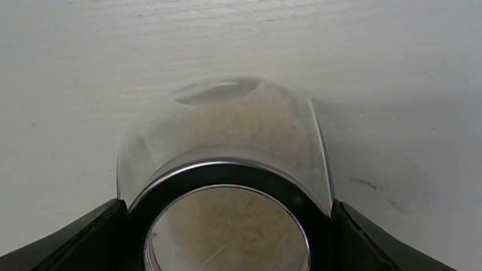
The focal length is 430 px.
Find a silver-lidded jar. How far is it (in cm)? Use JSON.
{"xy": [221, 177], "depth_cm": 12.7}
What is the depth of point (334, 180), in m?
0.237
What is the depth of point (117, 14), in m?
0.221
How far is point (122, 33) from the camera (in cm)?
22.3
